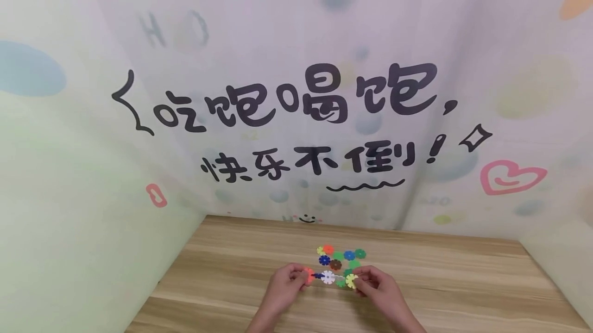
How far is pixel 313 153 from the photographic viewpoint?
55.1 centimetres

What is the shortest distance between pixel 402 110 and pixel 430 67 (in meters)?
0.090

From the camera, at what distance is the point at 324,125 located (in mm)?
497

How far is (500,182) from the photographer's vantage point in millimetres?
547

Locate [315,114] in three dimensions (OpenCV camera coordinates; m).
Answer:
(0.040, -0.126, 0.483)

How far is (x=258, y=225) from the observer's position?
0.761 m

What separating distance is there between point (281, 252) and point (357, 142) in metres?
0.418

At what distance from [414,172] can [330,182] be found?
0.212 meters

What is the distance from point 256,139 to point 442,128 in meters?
0.412

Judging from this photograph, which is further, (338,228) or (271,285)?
(338,228)

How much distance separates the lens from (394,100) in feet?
1.412

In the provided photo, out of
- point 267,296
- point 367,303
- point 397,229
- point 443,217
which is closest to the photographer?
point 267,296

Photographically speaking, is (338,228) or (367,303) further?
(338,228)

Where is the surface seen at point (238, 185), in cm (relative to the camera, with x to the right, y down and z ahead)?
(-17.7, 6.3, 66.4)

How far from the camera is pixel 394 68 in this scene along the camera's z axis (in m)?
0.396

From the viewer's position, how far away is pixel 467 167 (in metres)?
0.543

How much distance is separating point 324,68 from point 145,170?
1.624 ft

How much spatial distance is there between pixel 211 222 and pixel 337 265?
0.458 meters

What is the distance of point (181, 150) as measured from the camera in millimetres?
573

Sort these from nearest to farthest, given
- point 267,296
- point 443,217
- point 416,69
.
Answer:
point 416,69, point 267,296, point 443,217

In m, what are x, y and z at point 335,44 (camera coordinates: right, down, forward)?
(0.067, -0.239, 0.392)

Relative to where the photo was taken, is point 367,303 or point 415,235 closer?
point 367,303

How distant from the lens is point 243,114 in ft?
1.623
